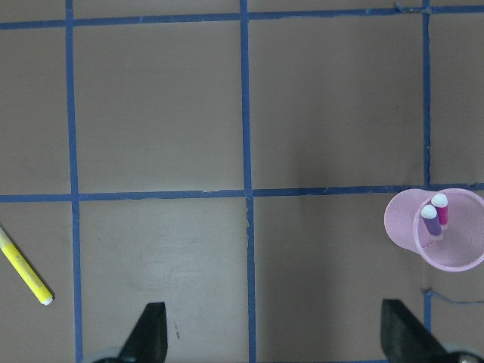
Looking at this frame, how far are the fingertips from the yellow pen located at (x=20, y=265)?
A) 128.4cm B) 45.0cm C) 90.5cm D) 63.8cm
B)
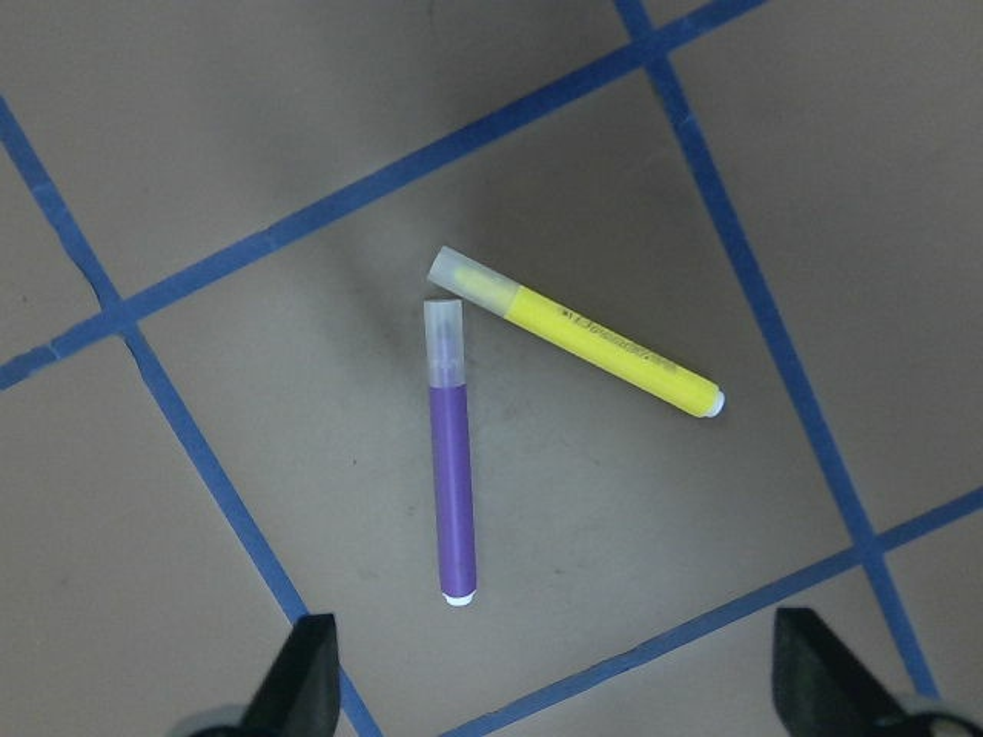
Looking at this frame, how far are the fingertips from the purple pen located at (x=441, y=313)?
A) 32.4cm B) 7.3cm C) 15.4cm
C)
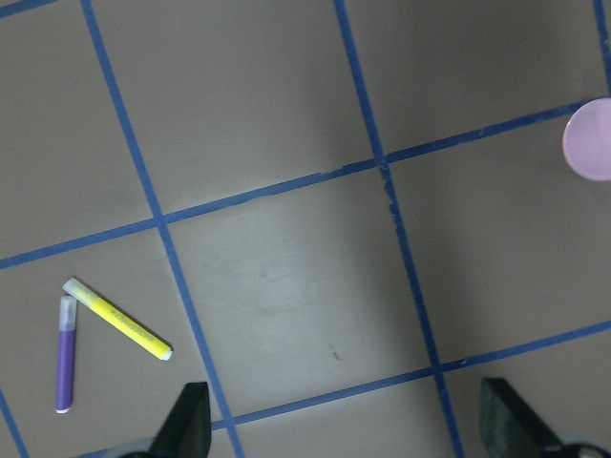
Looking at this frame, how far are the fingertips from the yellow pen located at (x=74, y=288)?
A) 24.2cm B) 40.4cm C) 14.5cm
B)
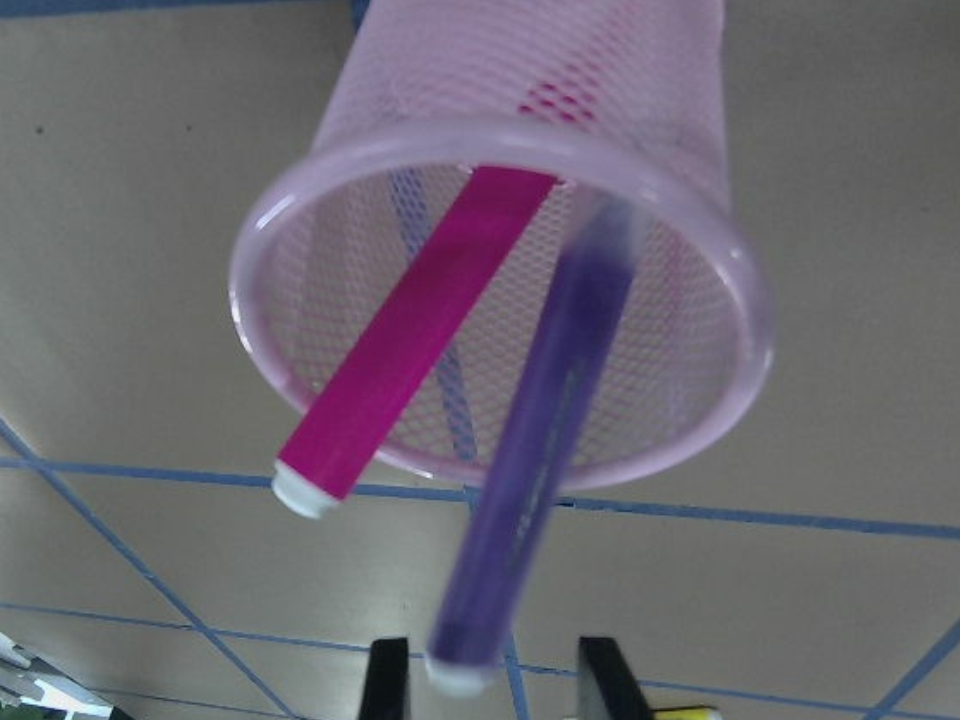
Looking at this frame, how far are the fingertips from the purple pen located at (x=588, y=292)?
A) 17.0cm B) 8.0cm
B)
